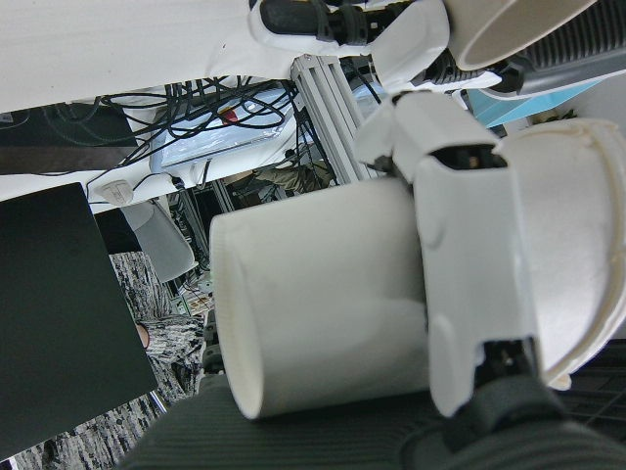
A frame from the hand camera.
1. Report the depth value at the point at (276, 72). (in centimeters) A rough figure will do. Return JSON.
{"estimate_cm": 61}
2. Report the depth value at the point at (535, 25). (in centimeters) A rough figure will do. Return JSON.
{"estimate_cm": 23}
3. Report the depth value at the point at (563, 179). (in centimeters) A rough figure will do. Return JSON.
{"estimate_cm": 11}
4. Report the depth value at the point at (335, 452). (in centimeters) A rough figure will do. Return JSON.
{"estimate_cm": 10}
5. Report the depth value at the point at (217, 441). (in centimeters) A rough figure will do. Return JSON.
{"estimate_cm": 10}
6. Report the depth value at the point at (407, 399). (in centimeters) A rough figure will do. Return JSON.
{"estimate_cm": 11}
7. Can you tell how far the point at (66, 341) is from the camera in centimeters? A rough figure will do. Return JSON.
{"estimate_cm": 57}
